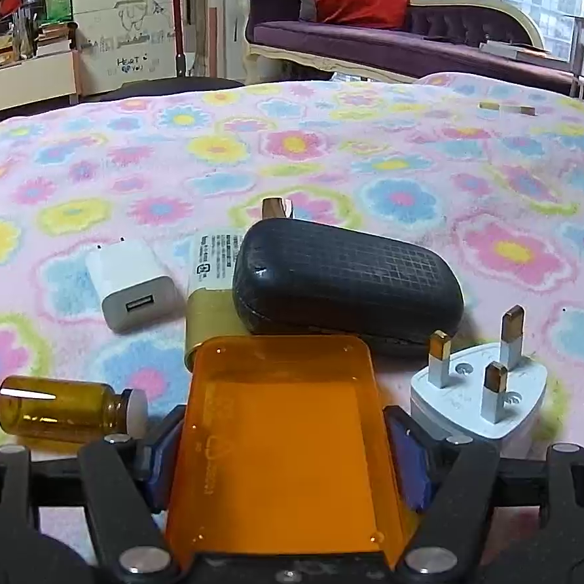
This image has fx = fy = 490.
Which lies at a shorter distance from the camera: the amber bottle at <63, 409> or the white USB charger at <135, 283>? the amber bottle
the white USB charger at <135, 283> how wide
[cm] 3.1 cm
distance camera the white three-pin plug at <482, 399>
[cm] 10.9 cm
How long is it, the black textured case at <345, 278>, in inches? 3.3 in
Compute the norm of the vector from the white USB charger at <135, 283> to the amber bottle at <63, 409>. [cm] 6.5 cm
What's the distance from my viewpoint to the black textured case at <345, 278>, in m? 0.163 m
